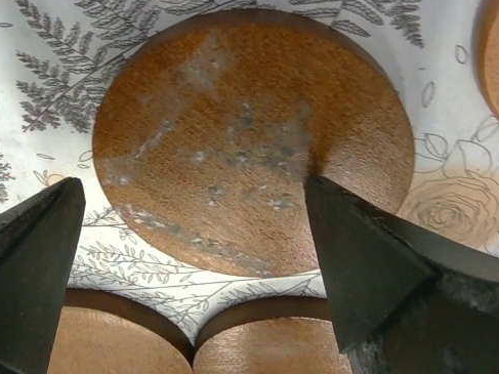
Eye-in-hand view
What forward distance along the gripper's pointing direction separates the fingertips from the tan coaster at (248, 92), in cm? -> 1.5 centimeters
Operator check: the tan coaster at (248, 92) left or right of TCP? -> right
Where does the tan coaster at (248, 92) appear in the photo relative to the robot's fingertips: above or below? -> above
